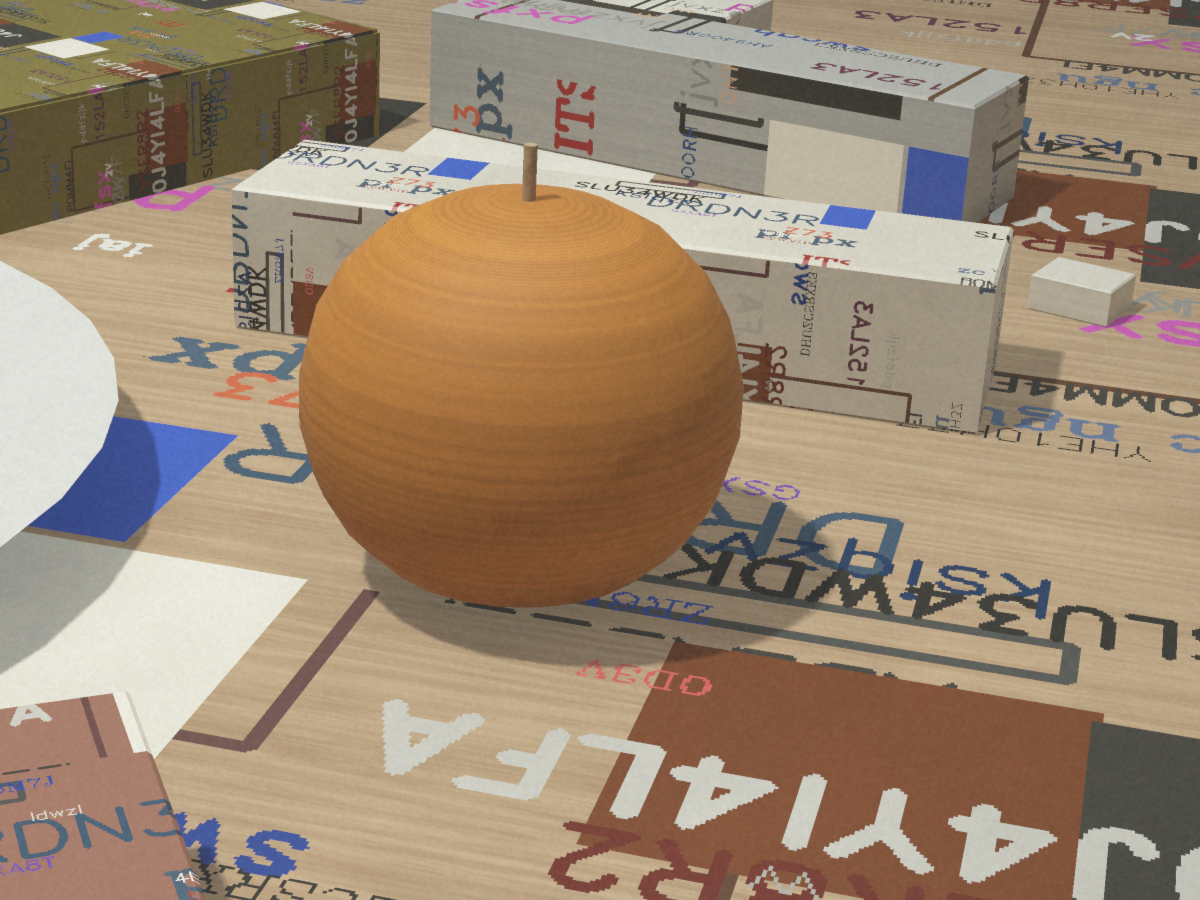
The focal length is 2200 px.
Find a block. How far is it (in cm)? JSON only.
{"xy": [1081, 291], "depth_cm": 57.1}
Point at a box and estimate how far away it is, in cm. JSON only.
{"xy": [730, 105], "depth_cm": 65.7}
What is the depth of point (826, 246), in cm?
50.6
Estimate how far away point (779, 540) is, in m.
0.447
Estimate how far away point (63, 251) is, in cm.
58.6
